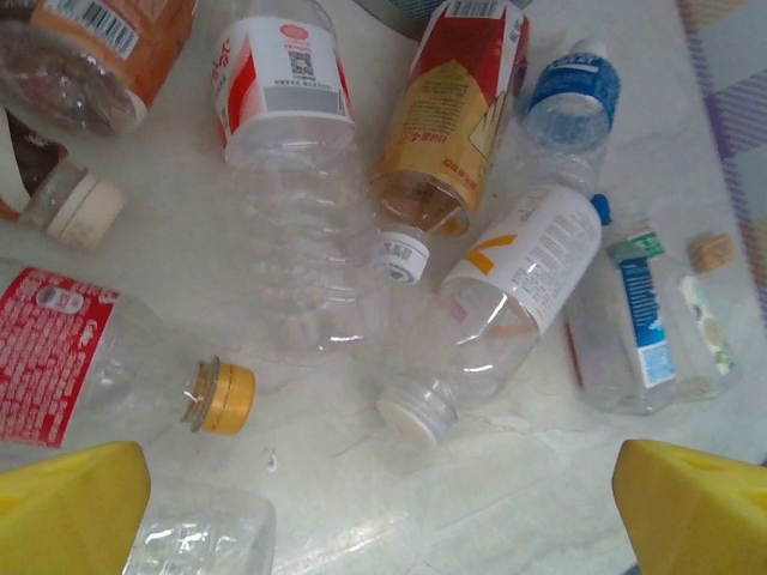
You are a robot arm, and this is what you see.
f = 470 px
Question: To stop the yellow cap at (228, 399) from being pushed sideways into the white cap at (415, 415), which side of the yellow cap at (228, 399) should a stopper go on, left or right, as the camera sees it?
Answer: right

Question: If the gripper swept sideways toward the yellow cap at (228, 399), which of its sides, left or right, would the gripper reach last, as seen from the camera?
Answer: left

